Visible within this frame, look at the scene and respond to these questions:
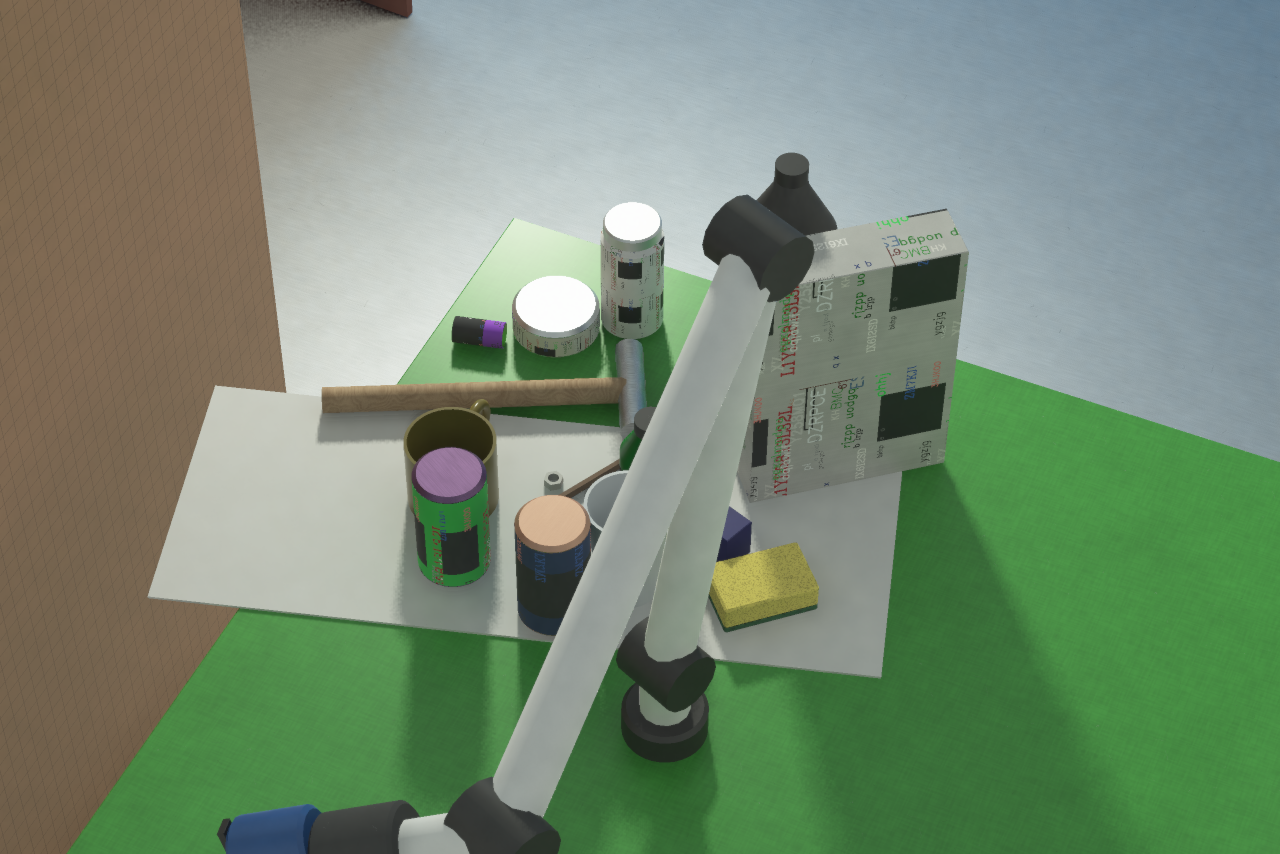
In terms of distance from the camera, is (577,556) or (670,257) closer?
(577,556)

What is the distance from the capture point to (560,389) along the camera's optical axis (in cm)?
281.7

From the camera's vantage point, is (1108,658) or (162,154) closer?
(1108,658)

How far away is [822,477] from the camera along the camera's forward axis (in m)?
2.754

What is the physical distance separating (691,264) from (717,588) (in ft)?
4.563

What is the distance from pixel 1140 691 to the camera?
2.609 m

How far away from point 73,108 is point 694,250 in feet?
4.588

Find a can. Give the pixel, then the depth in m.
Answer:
[549,559], 2.563 m

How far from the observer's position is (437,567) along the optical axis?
8.730 feet

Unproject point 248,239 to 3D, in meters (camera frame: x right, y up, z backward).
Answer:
(-0.418, 0.200, -3.180)

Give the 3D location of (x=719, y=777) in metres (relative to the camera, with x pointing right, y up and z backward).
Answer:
(0.068, -0.299, -2.544)

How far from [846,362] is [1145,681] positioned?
1.260 feet

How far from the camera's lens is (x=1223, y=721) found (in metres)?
2.587

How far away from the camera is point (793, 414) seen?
8.786 feet

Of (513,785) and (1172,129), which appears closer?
(513,785)

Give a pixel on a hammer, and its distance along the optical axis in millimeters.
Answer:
(507, 392), 2814 millimeters

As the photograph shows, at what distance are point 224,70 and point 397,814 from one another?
1.118m

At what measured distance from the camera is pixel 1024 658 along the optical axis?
2633mm

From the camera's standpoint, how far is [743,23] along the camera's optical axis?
14.196 ft
